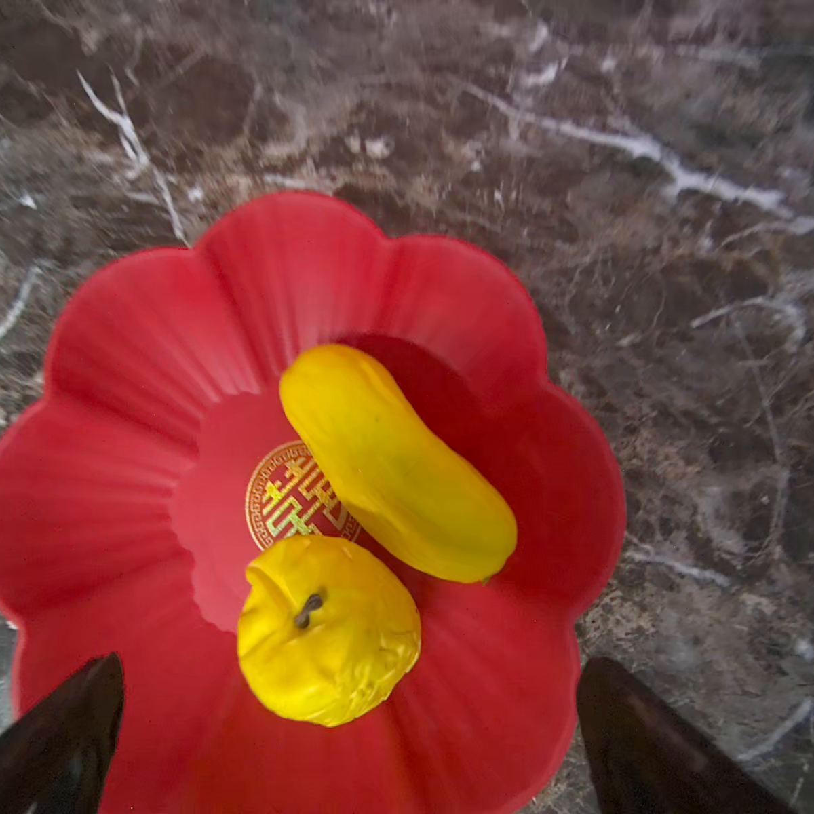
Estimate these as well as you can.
Moving sideways, through which edge could the fruit bowl located at (150,473) leave the frame only after the longer trip: right or left? right
Pulling the fruit bowl located at (150,473) to centre it in the picture: is the leading edge its right or left side? right
